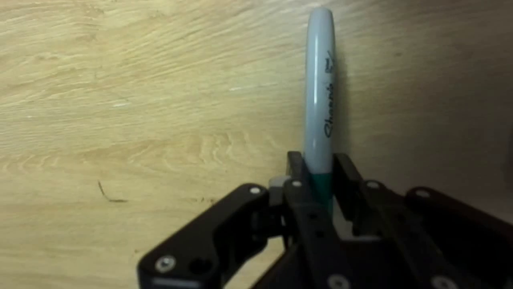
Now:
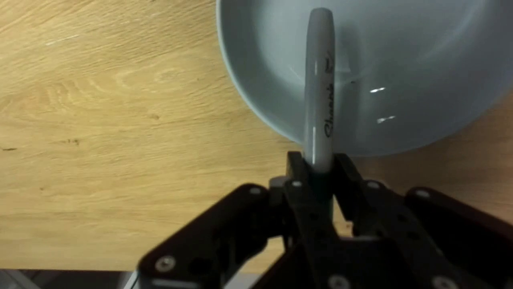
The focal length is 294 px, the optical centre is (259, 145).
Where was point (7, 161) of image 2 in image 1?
[106, 214]
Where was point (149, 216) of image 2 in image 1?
out of view
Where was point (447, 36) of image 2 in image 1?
out of view
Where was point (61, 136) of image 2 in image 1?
[194, 192]
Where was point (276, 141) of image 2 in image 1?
hidden
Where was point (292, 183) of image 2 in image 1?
on the gripper
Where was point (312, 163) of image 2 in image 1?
moved
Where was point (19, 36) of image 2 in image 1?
[197, 77]
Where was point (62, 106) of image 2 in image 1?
[213, 158]
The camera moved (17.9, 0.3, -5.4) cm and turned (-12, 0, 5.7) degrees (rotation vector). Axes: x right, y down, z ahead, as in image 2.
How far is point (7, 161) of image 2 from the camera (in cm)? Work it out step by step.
Match in image 1: (106, 214)
Lens distortion: small
Without the rotation = (106, 214) rotated by (12, 0, -5.7) degrees = (115, 166)
Disparity in x = 115 - 7 = 108 px
Pixels from centre = 115 - 259 = -144 px
Depth = (focal length * move right - pixels from centre * move ahead) / disparity = (294 * 17.9 - (-144) * (-5.4)) / 108 = (5262.6 - 777.6) / 108 = 4485 / 108 = 41.5 cm
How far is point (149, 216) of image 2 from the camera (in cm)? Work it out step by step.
Match in image 1: out of view, so can't triangulate
Depth ≈ 41.9 cm
